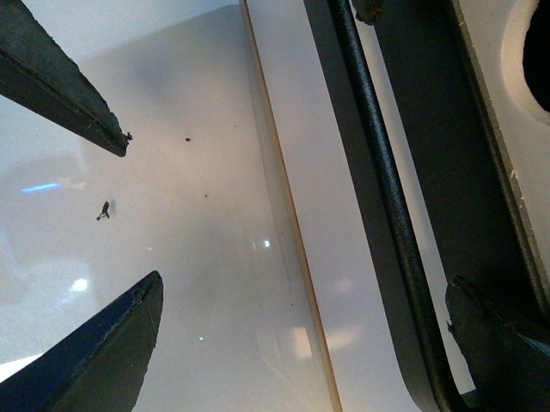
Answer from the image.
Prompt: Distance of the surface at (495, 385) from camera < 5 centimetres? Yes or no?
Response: no

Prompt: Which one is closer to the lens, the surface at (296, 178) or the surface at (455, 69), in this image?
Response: the surface at (455, 69)

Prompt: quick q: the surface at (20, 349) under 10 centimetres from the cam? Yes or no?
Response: no

